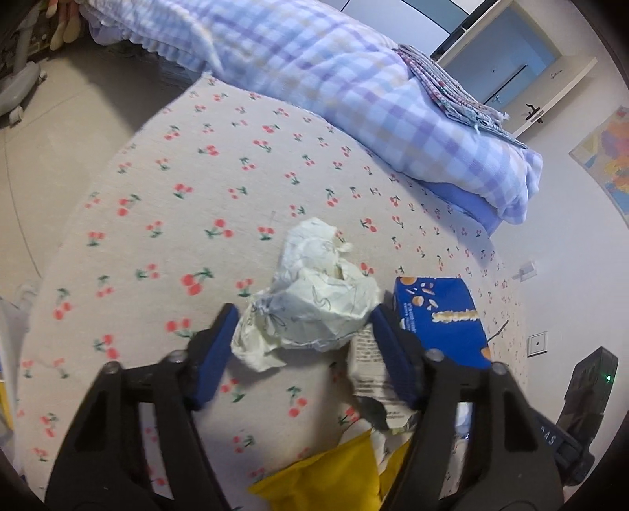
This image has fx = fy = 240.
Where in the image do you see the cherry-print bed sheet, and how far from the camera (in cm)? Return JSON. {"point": [189, 189], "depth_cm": 15}
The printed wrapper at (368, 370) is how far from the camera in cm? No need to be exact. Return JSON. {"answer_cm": 13}
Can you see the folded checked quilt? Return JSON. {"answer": true}
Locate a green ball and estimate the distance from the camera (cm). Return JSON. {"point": null, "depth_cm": null}
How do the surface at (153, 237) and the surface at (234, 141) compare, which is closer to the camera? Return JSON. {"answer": "surface at (153, 237)"}
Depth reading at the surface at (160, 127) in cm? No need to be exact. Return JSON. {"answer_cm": 17}
